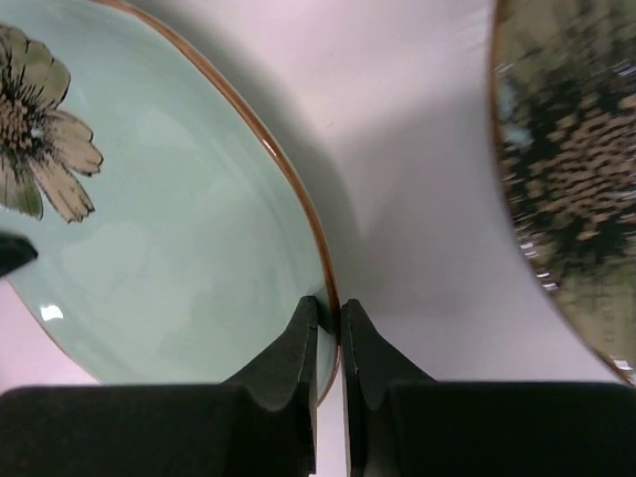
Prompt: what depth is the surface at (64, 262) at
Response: 8.8 in

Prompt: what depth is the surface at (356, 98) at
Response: 4.9 in

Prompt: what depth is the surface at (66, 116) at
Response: 6.8 in

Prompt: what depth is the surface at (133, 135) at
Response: 6.4 in

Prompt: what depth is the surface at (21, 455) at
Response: 1.2 in

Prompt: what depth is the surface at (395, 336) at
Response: 6.2 in

